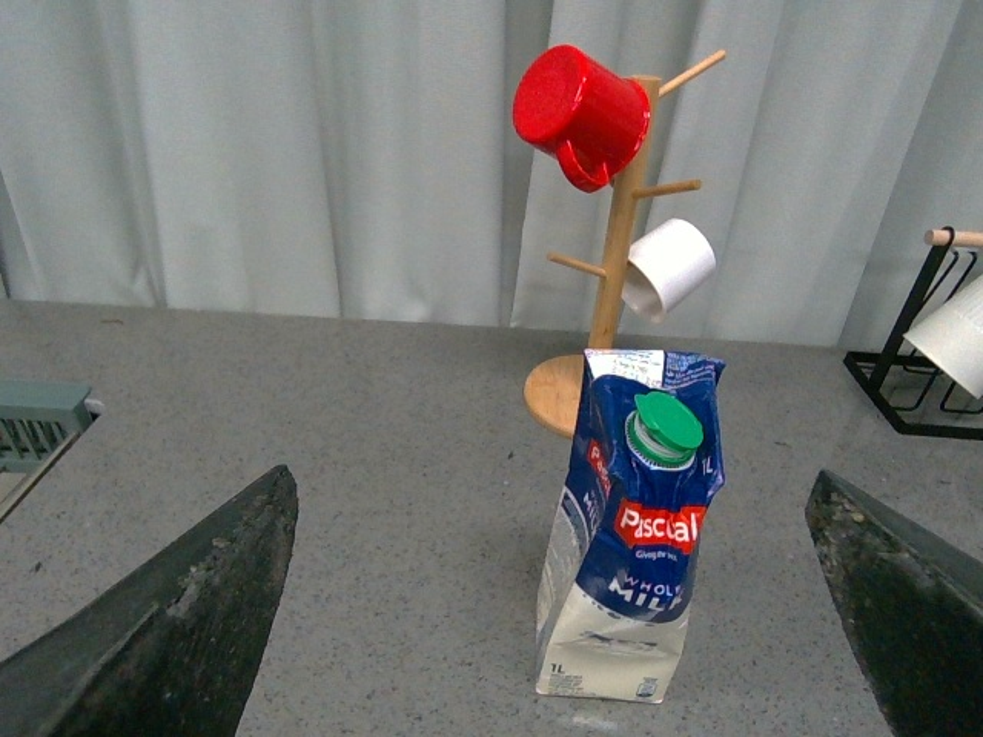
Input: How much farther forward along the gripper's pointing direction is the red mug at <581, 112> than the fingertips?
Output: 342 millimeters
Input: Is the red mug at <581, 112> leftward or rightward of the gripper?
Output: right
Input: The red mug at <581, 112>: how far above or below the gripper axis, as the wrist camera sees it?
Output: up: 19 millimeters
